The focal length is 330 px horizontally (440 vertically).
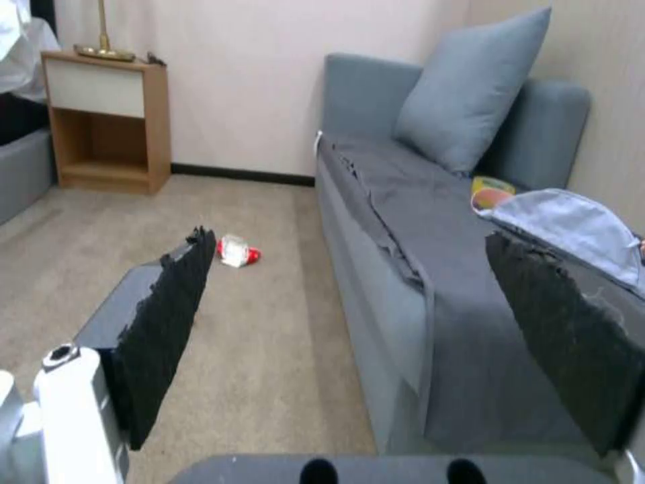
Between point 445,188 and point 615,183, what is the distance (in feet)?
1.656

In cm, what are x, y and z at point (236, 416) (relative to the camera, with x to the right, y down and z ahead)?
(-18.7, 28.1, 70.0)

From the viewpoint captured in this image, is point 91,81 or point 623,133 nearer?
point 623,133

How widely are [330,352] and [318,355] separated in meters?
0.038

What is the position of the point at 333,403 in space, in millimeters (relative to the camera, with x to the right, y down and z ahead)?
(24, 282, 762)

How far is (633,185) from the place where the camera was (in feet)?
3.059

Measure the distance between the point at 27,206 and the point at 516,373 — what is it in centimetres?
167.8

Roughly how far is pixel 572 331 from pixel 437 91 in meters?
1.444

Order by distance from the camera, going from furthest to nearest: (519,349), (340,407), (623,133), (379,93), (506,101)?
(379,93)
(506,101)
(623,133)
(340,407)
(519,349)

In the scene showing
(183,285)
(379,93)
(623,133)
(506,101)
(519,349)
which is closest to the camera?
(183,285)

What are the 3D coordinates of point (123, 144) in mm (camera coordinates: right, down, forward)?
(-1043, -384, 1692)

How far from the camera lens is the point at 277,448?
656 millimetres

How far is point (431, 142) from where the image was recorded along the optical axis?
1319mm

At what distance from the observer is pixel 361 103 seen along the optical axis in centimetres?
172.3

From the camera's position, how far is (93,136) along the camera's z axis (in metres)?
1.664

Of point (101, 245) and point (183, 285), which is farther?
point (101, 245)

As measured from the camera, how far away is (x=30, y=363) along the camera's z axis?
28.47 inches

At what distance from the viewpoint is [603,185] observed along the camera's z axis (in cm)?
102.2

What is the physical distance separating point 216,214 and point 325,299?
0.682 meters

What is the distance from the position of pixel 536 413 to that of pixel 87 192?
175.5cm

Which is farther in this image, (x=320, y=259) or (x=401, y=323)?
(x=320, y=259)

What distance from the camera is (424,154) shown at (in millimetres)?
1386

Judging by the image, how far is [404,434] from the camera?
2.029ft
